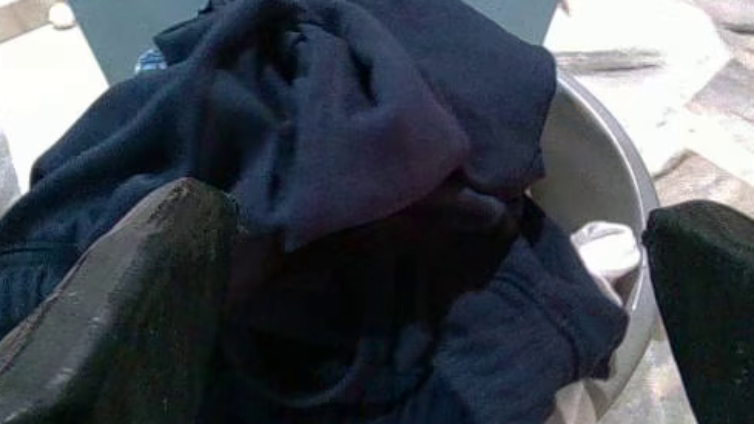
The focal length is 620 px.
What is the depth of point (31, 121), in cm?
115.4
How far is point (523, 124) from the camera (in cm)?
25.5
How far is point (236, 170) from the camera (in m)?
0.188
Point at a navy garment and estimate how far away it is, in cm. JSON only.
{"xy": [409, 319], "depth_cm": 21.8}
